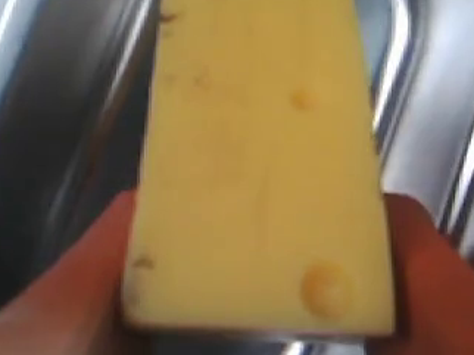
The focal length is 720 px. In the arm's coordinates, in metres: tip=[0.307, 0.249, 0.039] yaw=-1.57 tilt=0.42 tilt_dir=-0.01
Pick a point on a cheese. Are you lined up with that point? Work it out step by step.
Cheese: pixel (261, 143)
Going straight down, the gripper lands at: (266, 270)
Gap right in the picture ≈ -0.001 m
Gap up in the picture ≈ 0.021 m
Picture right, in the arm's axes = (cos(yaw), sin(yaw)) = (cos(-1.57), sin(-1.57)) = (0.001, -1.000)
Picture up, in the arm's axes = (-sin(yaw), cos(yaw)) = (1.000, 0.001)
Move = gap right × picture right + gap up × picture up = -0.001 × (0.001, -1.000) + 0.021 × (1.000, 0.001) = (0.021, 0.001) m
New position = tip + move = (0.307, 0.249) + (0.021, 0.001) = (0.328, 0.250) m
Length of the move = √(0.021² + 0.001²) = 0.021 m
Lined up (within 0.02 m)? 0.021 ≥ 0.02, so no
